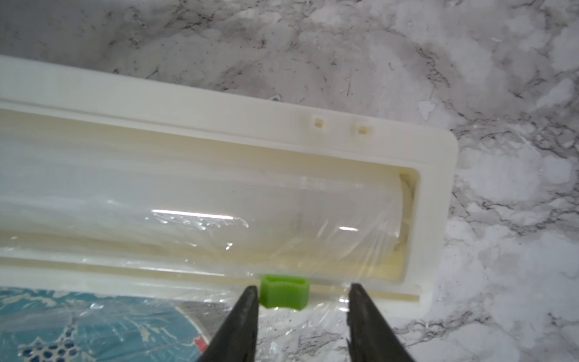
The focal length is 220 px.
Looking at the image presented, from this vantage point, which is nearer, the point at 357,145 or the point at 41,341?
the point at 357,145

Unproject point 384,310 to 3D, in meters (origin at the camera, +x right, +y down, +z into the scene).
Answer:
(0.049, 0.061, 0.113)

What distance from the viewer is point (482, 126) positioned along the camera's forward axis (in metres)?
0.183

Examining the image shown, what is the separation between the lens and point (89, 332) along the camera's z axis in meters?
0.169

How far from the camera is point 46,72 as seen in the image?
0.093m

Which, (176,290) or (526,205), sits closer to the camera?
(176,290)

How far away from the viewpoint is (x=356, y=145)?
0.331 feet

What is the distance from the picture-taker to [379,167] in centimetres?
10.8

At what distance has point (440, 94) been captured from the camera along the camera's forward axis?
0.178 metres

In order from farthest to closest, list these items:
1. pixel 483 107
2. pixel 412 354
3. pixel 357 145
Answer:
pixel 412 354
pixel 483 107
pixel 357 145

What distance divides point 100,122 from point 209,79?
89 mm

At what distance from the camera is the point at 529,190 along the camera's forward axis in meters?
0.192

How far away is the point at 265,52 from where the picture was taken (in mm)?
167

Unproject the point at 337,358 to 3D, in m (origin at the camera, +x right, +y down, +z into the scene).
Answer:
(0.043, 0.145, 0.198)

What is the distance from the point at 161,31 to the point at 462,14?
9.37 inches

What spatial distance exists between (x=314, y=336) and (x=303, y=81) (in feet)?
0.655

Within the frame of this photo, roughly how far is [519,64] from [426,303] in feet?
0.686

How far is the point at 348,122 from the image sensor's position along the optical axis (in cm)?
9.9

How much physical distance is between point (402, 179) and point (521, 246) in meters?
0.191

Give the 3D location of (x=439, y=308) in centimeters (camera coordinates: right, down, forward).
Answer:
(13.7, 10.8, 19.9)

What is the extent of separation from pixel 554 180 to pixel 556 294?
0.342 feet

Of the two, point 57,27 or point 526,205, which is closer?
point 57,27

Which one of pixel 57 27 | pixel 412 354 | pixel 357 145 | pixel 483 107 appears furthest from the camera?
pixel 412 354
